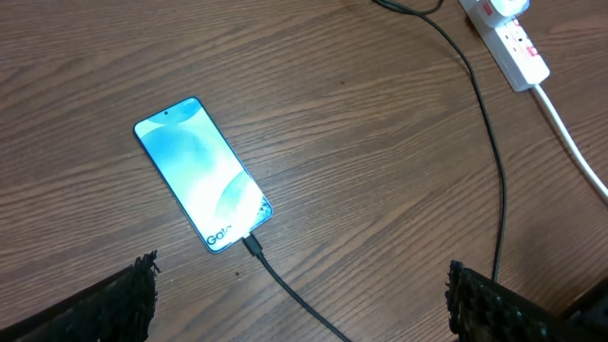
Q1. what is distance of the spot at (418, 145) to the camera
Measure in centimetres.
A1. 40.3 centimeters

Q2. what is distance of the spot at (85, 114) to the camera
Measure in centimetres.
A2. 31.3 centimeters

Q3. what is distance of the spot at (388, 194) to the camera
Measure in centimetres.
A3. 37.4 centimeters

